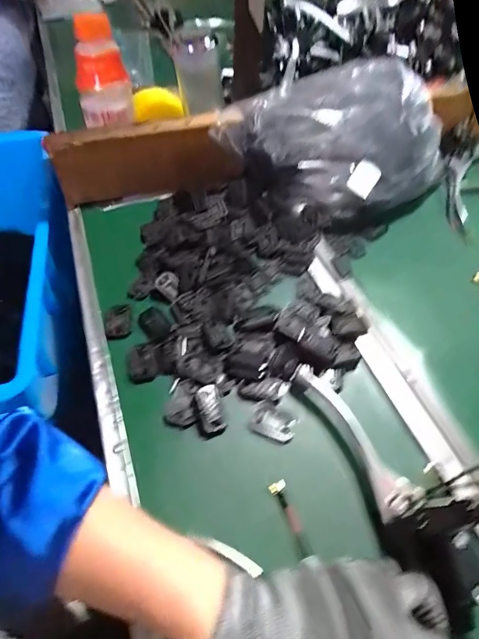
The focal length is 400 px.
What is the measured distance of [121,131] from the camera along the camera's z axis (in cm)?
50.3

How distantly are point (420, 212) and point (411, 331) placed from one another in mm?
206

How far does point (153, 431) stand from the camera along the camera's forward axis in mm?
354

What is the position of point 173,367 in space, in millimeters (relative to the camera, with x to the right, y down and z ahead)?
(-65, 47, 394)

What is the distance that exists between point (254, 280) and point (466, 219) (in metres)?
0.320

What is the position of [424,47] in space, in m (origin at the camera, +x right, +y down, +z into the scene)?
(0.324, -0.476, 0.704)

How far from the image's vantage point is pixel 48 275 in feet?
1.690

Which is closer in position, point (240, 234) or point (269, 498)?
point (269, 498)

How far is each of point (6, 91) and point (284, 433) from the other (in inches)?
37.85

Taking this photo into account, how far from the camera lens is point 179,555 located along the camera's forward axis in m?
0.244

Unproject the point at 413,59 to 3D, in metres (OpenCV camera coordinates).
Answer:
(0.307, -0.458, 0.706)

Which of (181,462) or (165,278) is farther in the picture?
(165,278)

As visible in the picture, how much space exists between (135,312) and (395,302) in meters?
0.294

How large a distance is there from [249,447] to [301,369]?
3.63 inches

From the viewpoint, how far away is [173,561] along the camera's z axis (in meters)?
0.240

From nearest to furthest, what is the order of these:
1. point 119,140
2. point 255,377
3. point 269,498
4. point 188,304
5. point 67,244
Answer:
point 269,498, point 255,377, point 188,304, point 119,140, point 67,244

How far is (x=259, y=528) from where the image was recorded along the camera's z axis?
30.9cm

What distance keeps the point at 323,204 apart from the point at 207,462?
34.6cm

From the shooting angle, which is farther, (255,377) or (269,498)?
(255,377)

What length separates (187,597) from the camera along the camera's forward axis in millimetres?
227

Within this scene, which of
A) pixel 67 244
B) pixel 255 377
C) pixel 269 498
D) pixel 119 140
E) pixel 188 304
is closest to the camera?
pixel 269 498

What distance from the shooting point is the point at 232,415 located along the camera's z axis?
0.367 metres

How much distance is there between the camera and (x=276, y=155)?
1.647 feet
